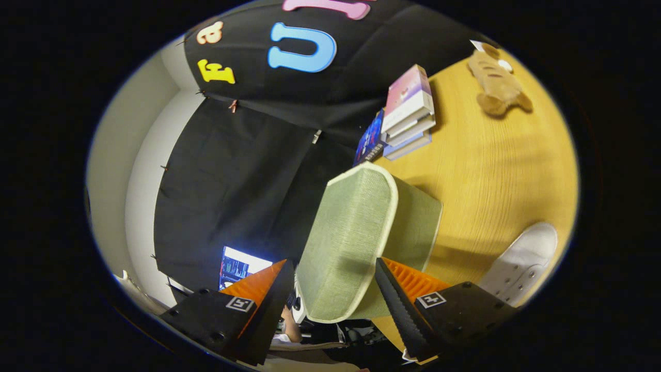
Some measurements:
**Camera distance of the point at (325, 181), in cm?**
Around 107.2 centimeters.

**What's the camera depth reading for the green fabric storage box seen at (357, 233), in cm?**
Roughly 18.7 centimeters.

**Depth ordering question: the lit screen seen at (238, 265) in front of the point at (457, 271) relative to the camera? (Y/N)**
N

**How far is the point at (400, 87) from me, looking through this camera, in cm?**
The depth is 35.8 centimeters.

**Estimate how far the lit screen seen at (238, 265) lies from the point at (385, 126) in the physical scene. I need it in cm.**
Roughly 102.3 centimeters in a straight line.

